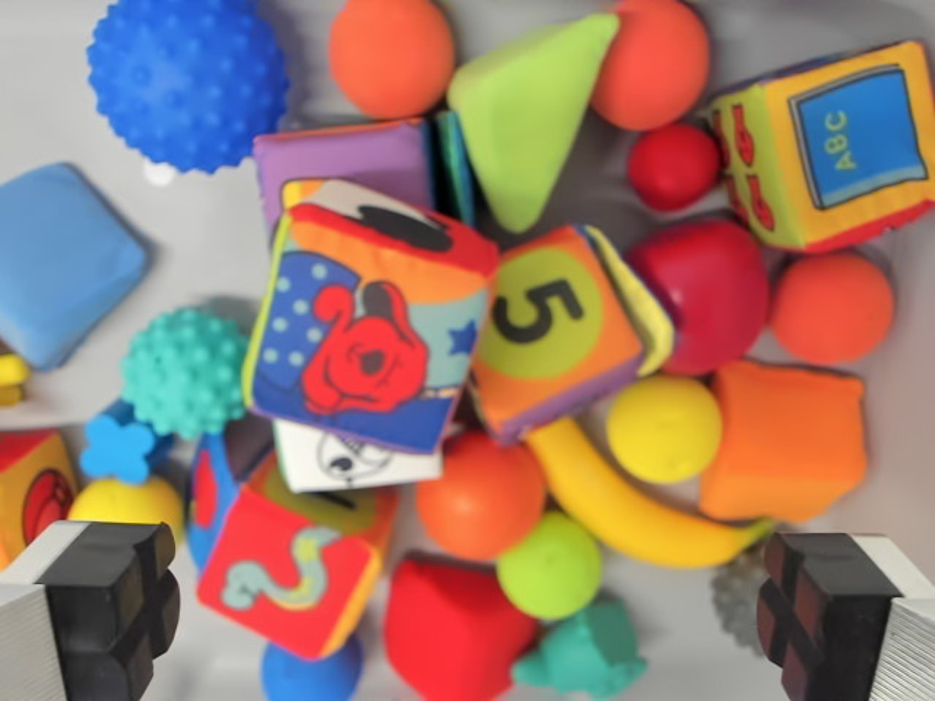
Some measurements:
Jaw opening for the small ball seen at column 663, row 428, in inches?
2.4 in.
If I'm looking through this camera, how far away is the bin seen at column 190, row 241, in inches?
16.4 in.
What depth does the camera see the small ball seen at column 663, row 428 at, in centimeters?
39.1 cm.
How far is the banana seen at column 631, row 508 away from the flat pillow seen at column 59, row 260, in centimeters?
33.7 cm.
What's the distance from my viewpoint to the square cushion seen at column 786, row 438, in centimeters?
41.9 cm.
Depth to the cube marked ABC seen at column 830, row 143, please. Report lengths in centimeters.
34.5 cm.
